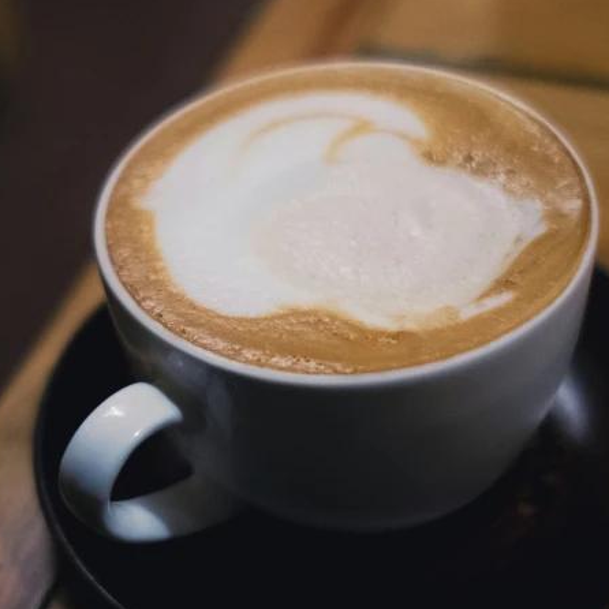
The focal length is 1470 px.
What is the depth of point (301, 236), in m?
0.313
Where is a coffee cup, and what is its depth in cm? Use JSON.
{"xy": [322, 402], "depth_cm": 28.2}
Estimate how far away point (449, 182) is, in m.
0.322
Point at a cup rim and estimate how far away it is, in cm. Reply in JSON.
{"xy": [335, 377], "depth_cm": 28.1}
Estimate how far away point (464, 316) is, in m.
0.294
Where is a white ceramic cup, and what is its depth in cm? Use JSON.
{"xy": [314, 422], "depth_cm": 28.6}
